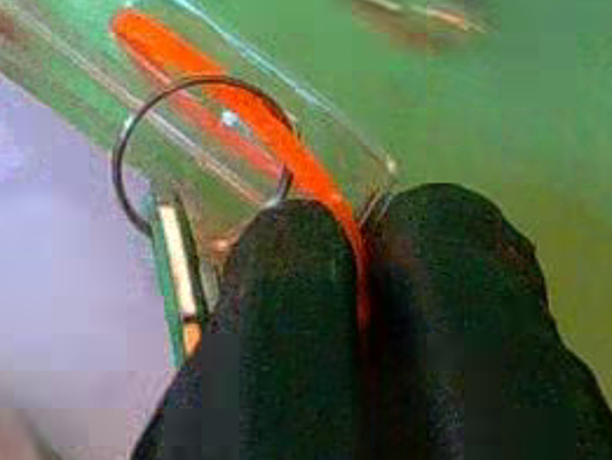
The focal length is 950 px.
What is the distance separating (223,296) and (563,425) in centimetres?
3.0

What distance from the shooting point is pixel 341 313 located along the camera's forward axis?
77mm

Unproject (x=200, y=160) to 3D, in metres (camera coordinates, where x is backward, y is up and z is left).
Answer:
(-0.134, 0.010, 0.015)

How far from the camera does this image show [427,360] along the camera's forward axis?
7.2cm

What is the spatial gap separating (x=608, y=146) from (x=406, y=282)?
0.145ft

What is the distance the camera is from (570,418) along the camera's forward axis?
0.222ft

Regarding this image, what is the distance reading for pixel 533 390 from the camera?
6.8cm

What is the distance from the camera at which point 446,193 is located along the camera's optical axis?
0.09 meters

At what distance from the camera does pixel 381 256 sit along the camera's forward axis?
0.09m

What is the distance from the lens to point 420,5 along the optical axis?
0.389 feet

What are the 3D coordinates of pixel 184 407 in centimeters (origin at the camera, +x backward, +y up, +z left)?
(-7.1, -1.3, 0.9)

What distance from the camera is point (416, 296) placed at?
79mm

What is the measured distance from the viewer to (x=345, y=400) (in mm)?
69

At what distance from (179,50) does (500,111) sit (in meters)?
0.05

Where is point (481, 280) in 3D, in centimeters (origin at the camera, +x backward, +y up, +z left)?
(-7.8, -0.4, -1.4)
